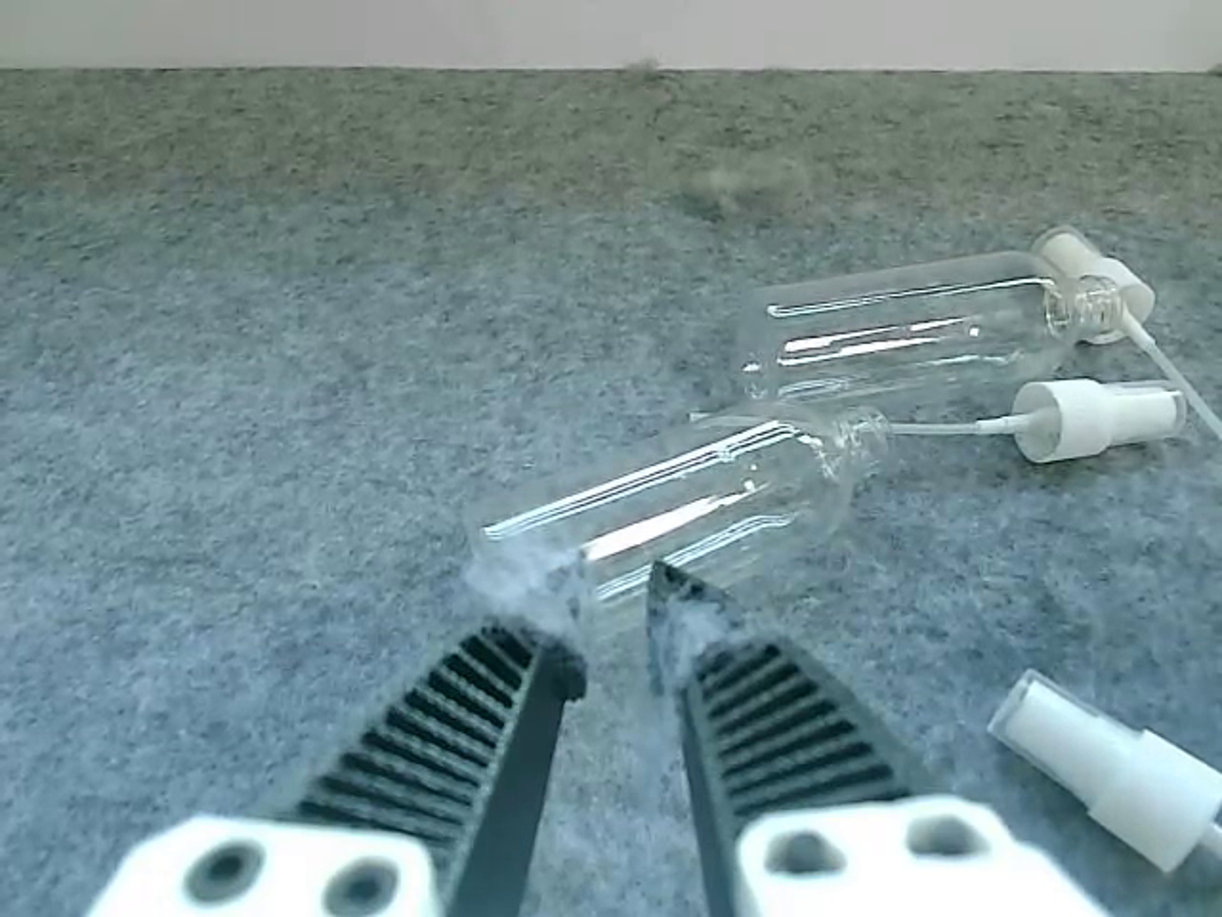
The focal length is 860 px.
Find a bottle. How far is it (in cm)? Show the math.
Pixel: (919, 333)
Opposite edges: (740, 366), (1142, 284)
Size in the image = √((1142 - 740)² + (366 - 284)²) = 410 px
Actual size ≈ 12.7 cm
Depth = focal length × actual size / size in the image = 860 × 12.7 / 410 = 26.6 cm
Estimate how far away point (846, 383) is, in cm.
27.6
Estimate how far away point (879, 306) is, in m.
0.299
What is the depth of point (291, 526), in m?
0.247
